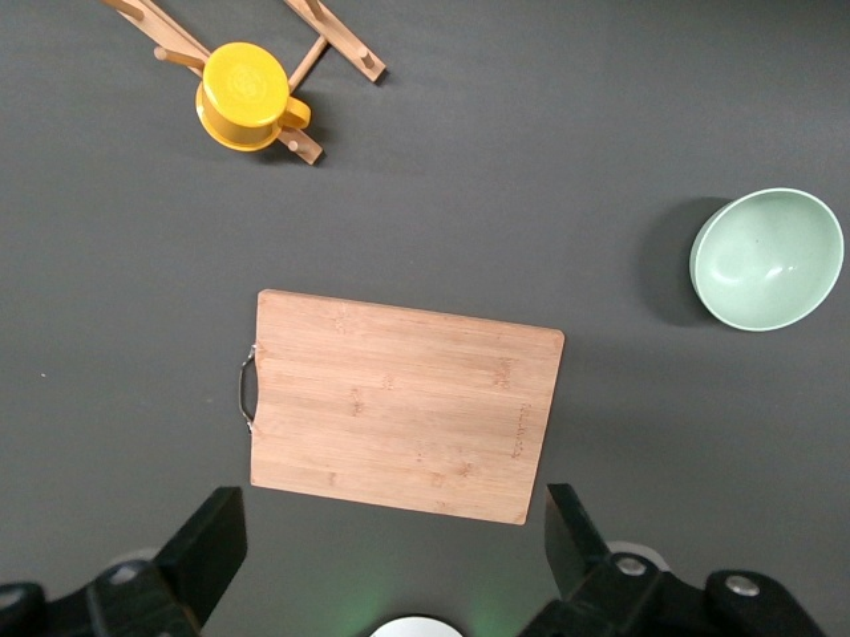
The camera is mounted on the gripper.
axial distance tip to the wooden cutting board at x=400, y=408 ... 40.7 cm
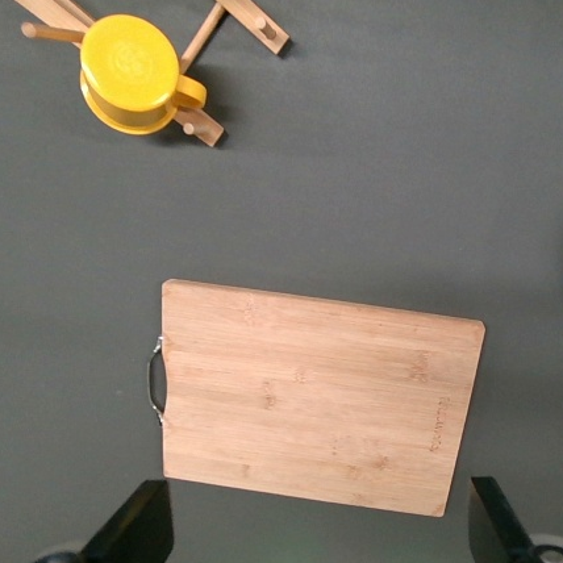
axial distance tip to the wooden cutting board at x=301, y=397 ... 38.1 cm
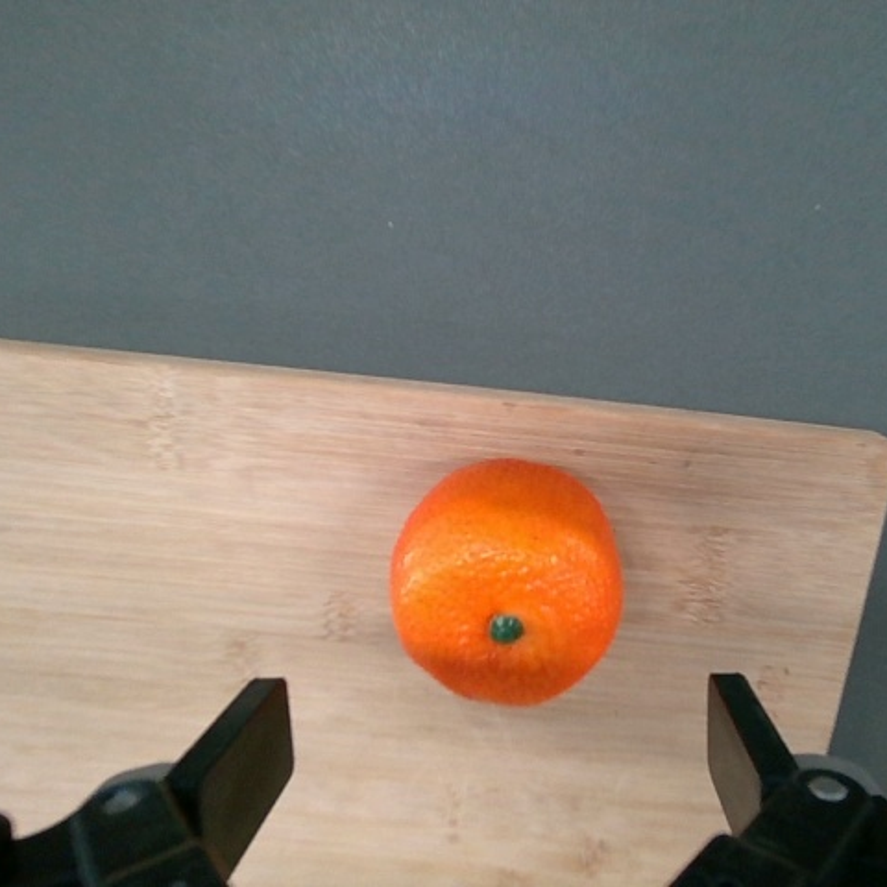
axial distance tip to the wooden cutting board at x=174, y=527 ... 7.8 cm
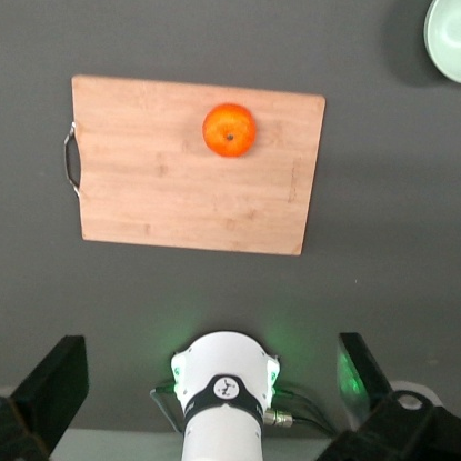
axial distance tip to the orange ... 36.7 cm
